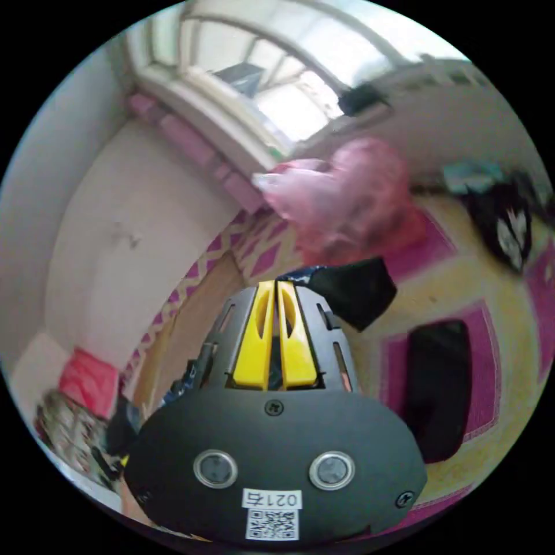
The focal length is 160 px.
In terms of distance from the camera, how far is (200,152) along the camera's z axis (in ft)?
3.487

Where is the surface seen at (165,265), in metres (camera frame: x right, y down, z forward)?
(-1.265, -0.186, 1.591)

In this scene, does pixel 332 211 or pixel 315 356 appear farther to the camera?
pixel 332 211

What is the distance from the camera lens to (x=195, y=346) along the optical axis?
694 mm

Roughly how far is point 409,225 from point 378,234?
0.243ft

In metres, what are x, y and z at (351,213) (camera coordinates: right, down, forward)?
(0.174, -0.163, 0.345)

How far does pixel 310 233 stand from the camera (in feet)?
1.381

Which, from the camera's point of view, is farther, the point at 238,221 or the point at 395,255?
the point at 238,221

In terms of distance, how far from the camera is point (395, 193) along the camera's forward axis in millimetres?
275

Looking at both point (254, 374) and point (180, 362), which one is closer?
point (254, 374)

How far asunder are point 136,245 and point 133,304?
73.3 cm

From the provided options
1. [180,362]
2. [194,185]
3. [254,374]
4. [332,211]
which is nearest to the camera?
[254,374]

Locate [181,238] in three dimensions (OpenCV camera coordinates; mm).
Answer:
(-1049, -474, 1565)

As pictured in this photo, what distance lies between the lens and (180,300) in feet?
5.700

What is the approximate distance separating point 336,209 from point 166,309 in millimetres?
2085

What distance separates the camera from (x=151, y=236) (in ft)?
4.680

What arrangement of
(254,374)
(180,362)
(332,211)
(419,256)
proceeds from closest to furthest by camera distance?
(254,374) → (419,256) → (332,211) → (180,362)

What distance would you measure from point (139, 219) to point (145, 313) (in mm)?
1127

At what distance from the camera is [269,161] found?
919 mm

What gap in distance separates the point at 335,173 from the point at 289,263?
35.8 cm

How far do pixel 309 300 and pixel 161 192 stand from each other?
197.5cm

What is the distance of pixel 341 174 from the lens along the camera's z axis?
0.301m

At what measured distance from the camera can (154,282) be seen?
1594 millimetres
